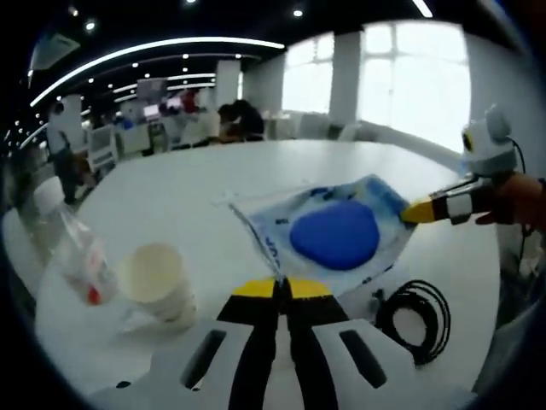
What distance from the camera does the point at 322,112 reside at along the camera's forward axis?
3.104 m

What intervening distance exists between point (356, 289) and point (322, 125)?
2.452 metres

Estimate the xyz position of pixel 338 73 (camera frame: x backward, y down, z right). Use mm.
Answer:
(-2390, -2134, 977)

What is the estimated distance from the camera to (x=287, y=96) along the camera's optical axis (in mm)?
3826

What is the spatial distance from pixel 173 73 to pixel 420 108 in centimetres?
642.1

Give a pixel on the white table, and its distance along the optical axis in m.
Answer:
(195,188), 0.432 m

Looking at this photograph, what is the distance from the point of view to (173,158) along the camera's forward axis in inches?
26.70

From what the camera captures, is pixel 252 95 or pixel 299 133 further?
pixel 252 95

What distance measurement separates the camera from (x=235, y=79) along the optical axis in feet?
14.771

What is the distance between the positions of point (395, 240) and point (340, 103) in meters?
3.039

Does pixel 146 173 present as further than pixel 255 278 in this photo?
Yes

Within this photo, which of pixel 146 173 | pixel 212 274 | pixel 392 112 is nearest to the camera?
pixel 212 274

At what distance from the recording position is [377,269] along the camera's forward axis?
14.7 centimetres

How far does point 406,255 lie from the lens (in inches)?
9.86

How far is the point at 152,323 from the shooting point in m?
0.130

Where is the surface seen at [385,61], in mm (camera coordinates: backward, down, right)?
(-1675, -1978, 1497)

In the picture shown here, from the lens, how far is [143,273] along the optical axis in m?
0.115

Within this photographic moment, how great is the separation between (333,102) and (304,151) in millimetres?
2495
